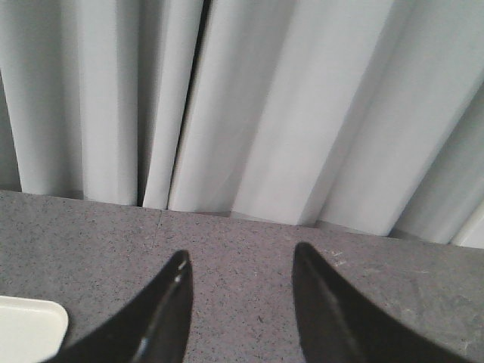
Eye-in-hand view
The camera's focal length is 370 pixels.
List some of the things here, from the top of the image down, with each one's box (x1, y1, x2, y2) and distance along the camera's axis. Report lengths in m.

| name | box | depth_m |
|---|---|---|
| white curtain | [0, 0, 484, 247] | 0.590 |
| white tray | [0, 296, 68, 363] | 0.446 |

